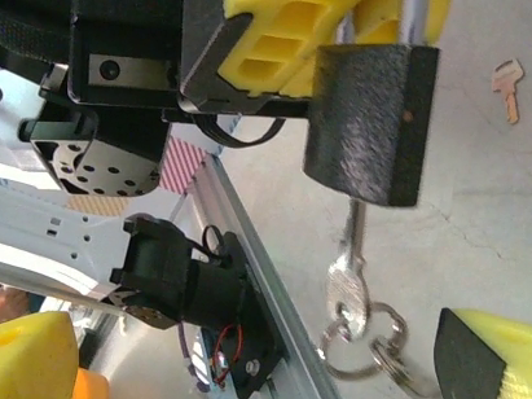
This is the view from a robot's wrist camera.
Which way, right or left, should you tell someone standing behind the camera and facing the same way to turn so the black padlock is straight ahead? Right
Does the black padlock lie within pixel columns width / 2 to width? Yes
